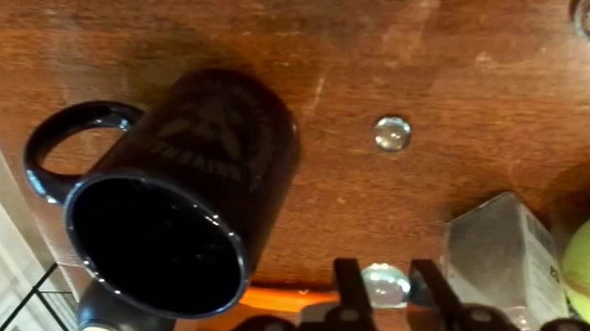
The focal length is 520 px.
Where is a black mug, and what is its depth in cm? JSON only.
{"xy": [201, 132], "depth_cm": 21.7}
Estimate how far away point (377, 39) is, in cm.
23.3
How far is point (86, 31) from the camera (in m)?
0.266
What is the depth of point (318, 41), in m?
0.240
